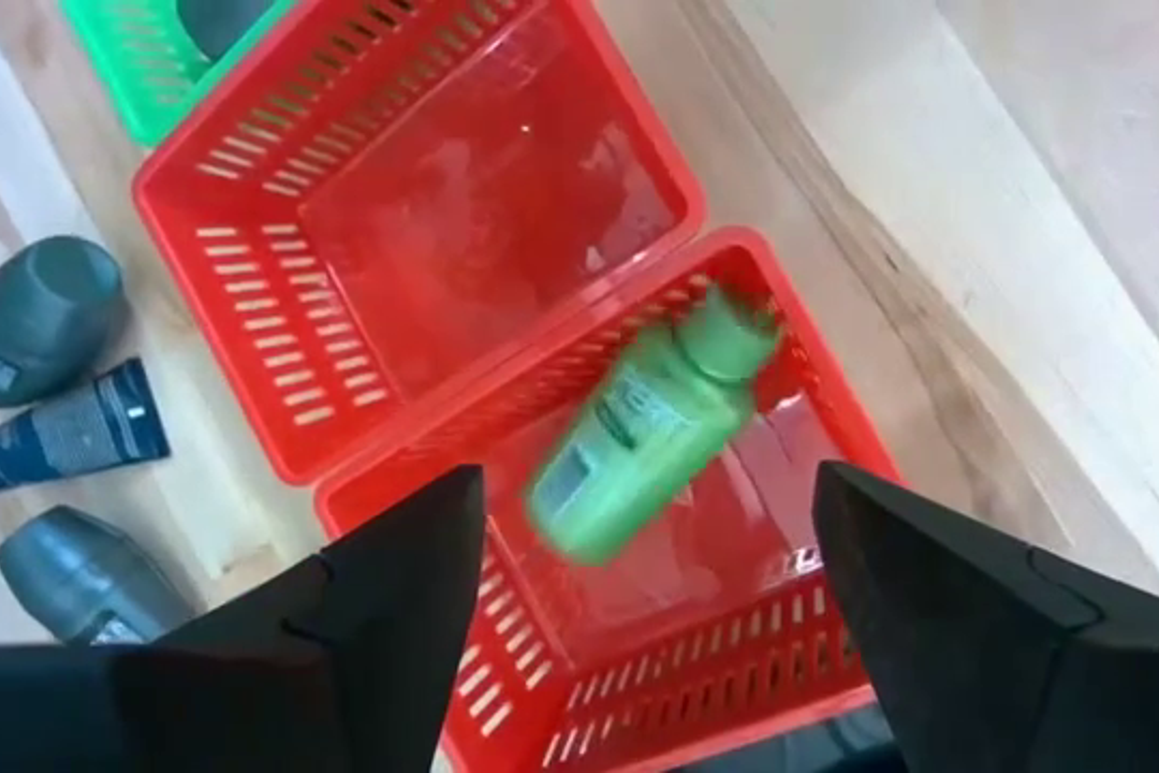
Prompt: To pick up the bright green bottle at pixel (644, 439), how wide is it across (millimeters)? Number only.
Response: 37

